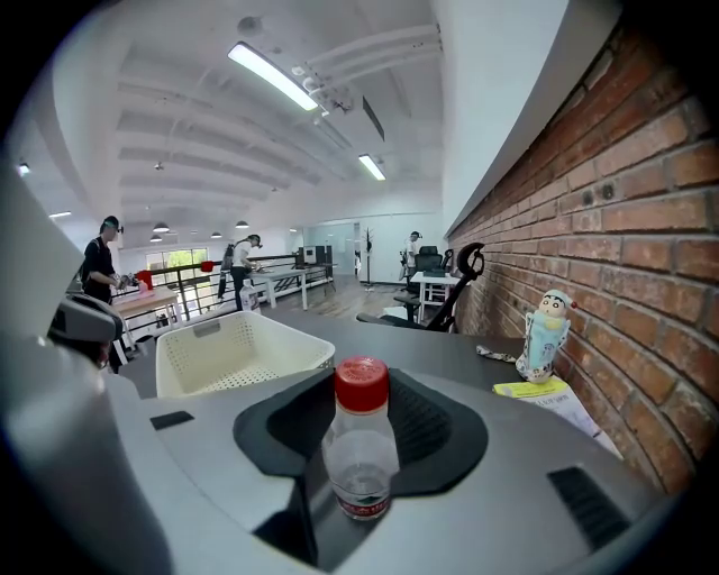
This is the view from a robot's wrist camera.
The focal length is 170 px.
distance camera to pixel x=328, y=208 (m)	5.5
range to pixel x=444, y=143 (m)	2.2
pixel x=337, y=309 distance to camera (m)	3.2
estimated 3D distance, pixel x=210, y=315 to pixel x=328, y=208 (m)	4.7
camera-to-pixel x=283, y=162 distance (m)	3.8
